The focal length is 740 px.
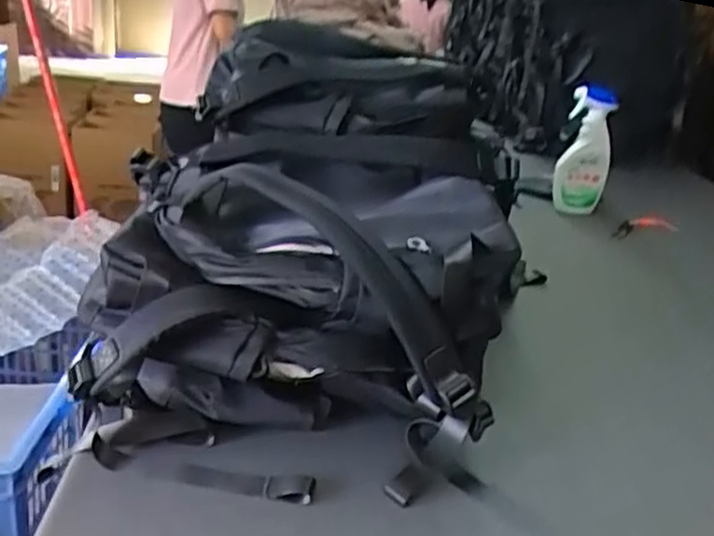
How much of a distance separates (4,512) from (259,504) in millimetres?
771

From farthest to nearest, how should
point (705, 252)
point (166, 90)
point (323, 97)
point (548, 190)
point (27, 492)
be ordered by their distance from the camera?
point (166, 90), point (548, 190), point (705, 252), point (27, 492), point (323, 97)

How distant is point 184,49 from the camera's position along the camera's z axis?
2.014 meters

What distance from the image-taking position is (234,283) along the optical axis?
696 millimetres

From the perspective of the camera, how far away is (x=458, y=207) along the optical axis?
31.26 inches

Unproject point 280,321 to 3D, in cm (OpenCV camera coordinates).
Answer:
(-7.2, 5.0, 69.5)

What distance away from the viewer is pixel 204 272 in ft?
2.341

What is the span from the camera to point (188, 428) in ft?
2.455

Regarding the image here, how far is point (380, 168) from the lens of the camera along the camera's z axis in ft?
2.909

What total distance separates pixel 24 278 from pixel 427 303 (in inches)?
67.89

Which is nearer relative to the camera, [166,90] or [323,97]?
[323,97]

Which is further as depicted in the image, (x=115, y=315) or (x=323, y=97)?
(x=323, y=97)

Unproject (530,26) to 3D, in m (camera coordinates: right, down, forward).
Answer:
(0.436, -0.607, 1.893)

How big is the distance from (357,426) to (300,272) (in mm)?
204

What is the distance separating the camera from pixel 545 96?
1.907 metres

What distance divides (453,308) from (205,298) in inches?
8.99

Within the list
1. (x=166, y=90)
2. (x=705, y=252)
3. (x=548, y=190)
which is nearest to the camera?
(x=705, y=252)

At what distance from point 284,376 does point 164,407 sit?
0.151 metres

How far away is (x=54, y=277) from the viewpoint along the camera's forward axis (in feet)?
6.817

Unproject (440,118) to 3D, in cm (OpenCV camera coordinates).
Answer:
(10.7, -19.4, 97.0)

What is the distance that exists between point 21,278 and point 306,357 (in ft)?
5.390

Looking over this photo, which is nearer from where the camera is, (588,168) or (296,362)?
(296,362)

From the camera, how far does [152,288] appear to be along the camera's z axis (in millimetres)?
694
